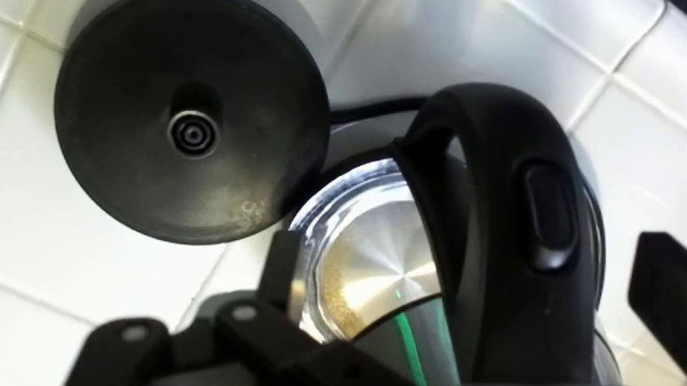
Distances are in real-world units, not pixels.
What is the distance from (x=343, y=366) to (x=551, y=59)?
12.81 inches

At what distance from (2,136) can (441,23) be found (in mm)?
262

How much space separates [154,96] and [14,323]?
0.624 ft

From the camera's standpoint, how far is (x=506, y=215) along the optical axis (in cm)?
19.3

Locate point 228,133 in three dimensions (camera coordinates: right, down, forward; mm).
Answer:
(-65, -33, 344)

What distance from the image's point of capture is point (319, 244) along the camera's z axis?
360 mm

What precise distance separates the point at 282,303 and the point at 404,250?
242 mm

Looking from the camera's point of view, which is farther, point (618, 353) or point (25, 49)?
point (618, 353)

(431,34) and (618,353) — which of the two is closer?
(431,34)

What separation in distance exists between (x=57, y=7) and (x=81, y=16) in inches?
0.50

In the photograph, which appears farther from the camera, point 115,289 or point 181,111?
point 115,289

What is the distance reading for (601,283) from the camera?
1.409 ft

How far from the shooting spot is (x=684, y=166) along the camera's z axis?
410 millimetres

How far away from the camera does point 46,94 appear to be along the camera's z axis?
1.144 feet

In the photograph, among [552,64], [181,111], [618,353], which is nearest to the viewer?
[181,111]

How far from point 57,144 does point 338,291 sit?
7.36 inches

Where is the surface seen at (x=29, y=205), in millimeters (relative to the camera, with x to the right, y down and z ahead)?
(-190, 8, 372)

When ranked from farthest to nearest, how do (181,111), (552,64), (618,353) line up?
(618,353) > (552,64) > (181,111)

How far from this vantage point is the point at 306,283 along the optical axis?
36.8 cm

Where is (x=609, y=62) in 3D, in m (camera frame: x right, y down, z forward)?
(0.165, -0.081, 0.377)

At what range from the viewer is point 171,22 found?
320mm

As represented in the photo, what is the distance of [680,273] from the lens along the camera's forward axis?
0.136m

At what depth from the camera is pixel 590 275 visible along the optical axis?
192 mm
